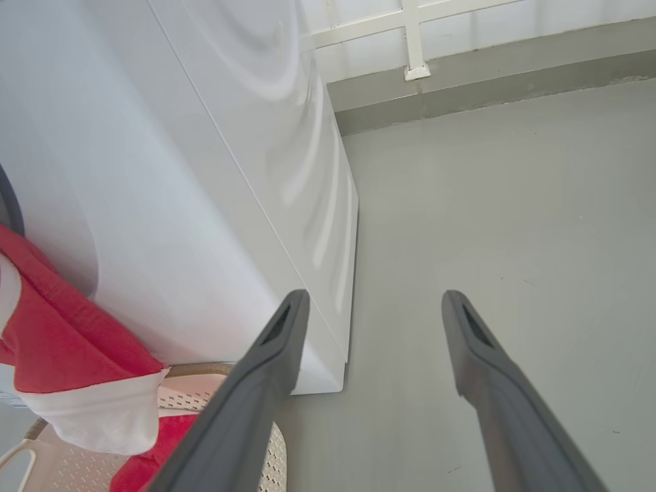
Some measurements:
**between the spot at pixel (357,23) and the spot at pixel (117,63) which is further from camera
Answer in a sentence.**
Seen from the camera, of the spot at pixel (357,23) and the spot at pixel (117,63) the further one is the spot at pixel (357,23).

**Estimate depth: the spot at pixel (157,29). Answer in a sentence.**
The distance between the lens and the spot at pixel (157,29) is 208 millimeters.

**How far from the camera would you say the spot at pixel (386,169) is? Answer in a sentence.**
From where the picture was taken, the spot at pixel (386,169) is about 874 millimeters away.

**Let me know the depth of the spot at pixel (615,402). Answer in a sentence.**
The range from the camera to the spot at pixel (615,402) is 321 millimeters.

